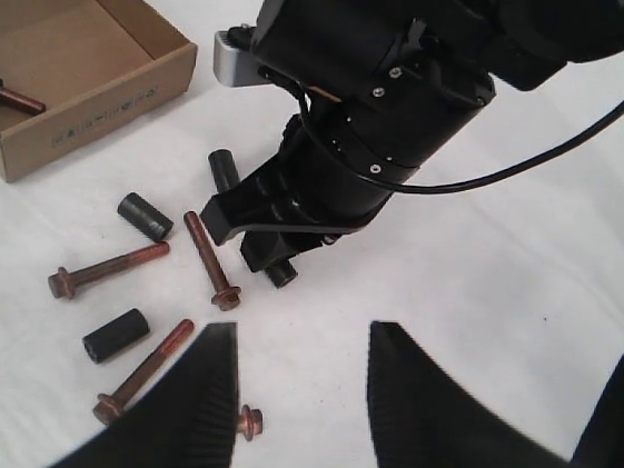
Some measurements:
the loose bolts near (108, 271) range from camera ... 33.4 centimeters.
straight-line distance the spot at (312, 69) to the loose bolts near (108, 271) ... 19.6 centimeters.
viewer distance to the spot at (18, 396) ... 29.7 centimeters.
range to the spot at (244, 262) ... 37.9 centimeters.
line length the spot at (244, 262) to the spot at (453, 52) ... 21.2 centimeters.
